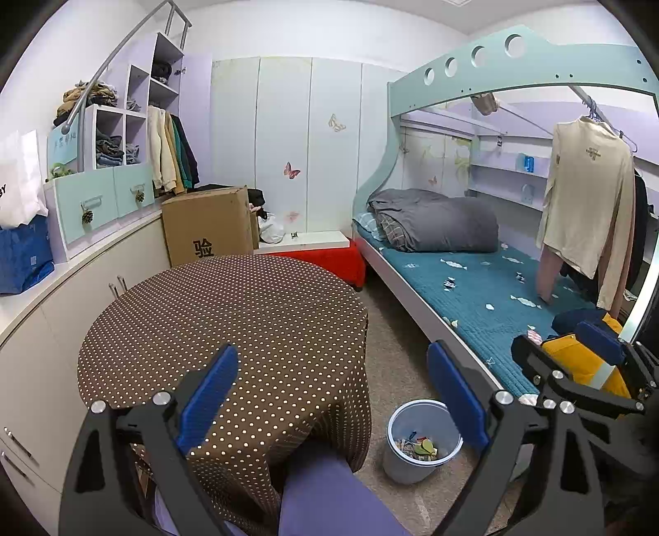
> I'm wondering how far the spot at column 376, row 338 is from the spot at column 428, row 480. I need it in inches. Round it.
Measured in 3D, the distance from the spot at column 428, row 480 to the spot at column 376, row 338 is 34 inches.
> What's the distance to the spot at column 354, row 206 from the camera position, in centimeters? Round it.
The spot at column 354, row 206 appears at a camera distance of 198 centimeters.
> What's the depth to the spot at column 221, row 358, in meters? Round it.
The depth of the spot at column 221, row 358 is 0.10 meters.
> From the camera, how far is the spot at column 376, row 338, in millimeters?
The spot at column 376, row 338 lies at roughly 1426 millimeters from the camera.
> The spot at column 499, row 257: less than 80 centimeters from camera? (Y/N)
N
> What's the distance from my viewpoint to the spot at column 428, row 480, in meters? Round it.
Relative to the camera, the spot at column 428, row 480 sits at a depth of 0.64 meters.
